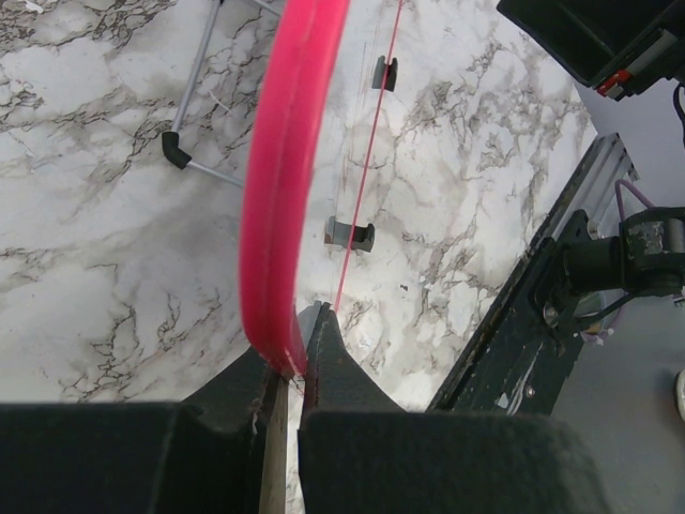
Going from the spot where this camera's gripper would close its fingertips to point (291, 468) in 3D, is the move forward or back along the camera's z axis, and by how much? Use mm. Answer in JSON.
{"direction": "back", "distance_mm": 99}

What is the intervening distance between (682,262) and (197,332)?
46.3cm

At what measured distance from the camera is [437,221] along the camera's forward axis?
45.8 centimetres

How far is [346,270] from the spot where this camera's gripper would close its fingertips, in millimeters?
229

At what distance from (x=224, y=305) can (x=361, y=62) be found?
10.23 inches

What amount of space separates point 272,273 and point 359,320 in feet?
1.036

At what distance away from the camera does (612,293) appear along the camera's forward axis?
2.102 ft

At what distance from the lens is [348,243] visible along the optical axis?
0.375 meters

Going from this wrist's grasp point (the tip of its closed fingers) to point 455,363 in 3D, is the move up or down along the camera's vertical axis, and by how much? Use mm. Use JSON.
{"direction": "down", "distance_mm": 80}

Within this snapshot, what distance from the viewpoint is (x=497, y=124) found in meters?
0.560

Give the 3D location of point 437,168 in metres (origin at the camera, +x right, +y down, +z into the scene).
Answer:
(0.095, -0.089, 0.473)

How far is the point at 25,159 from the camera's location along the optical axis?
0.246 metres

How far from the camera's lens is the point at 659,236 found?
48.5 cm

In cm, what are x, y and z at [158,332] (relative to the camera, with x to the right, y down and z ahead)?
(-11.2, 4.6, 27.6)

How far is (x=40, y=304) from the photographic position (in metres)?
0.239

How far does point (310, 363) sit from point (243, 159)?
0.260 meters

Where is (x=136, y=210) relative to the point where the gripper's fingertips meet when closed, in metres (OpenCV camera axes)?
(-0.113, -0.049, 0.131)

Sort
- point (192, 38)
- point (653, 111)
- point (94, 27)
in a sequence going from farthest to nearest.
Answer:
point (653, 111)
point (192, 38)
point (94, 27)

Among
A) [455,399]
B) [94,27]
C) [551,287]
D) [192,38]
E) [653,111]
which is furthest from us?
[653,111]

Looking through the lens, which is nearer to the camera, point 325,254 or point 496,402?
point 325,254

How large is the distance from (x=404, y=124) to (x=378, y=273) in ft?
0.509

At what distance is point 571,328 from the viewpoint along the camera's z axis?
568 mm

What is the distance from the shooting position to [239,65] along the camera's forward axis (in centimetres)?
34.4

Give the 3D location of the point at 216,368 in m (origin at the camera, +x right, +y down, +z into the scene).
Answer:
(-0.081, 0.072, 0.295)

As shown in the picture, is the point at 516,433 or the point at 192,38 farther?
the point at 192,38

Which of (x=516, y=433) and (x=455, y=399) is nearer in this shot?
(x=516, y=433)

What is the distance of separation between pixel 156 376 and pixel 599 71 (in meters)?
0.332
